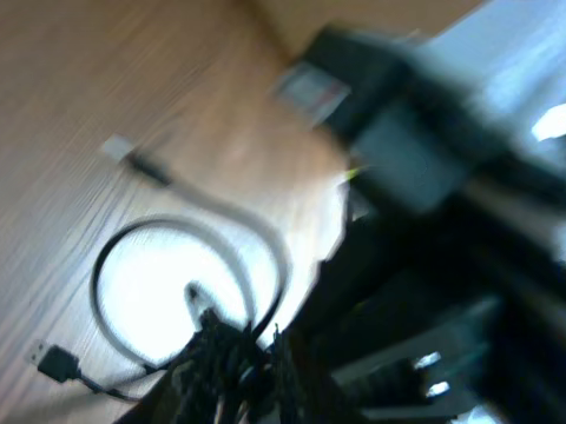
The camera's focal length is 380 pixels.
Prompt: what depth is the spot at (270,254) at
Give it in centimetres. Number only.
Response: 48.6

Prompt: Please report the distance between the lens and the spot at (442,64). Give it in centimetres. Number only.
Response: 7.4

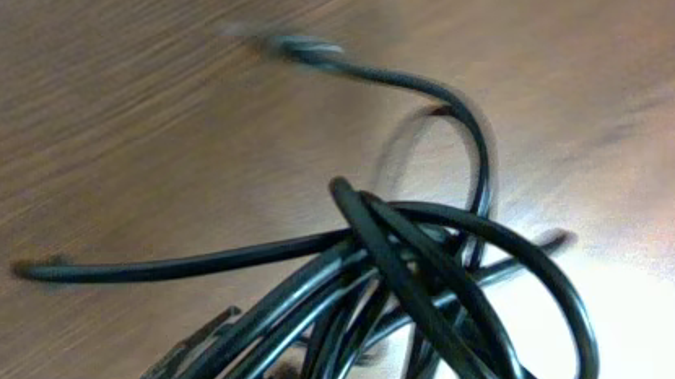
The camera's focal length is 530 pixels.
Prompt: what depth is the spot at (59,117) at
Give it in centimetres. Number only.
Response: 23.9

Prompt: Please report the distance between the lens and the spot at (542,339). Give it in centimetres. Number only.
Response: 35.8

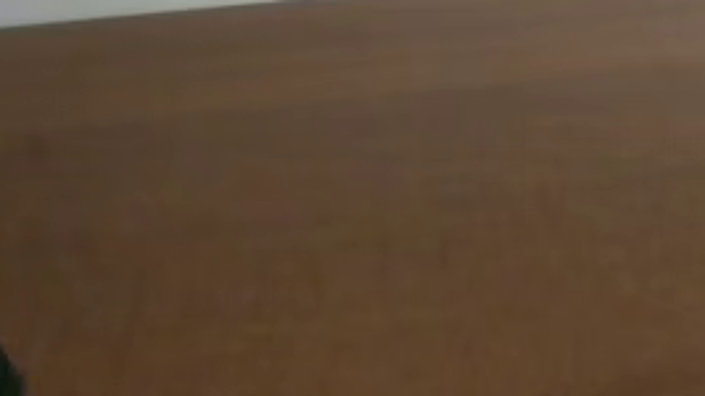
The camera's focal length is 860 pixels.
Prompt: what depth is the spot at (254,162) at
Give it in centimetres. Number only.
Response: 45.0

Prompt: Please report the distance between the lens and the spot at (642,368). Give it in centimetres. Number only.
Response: 31.6

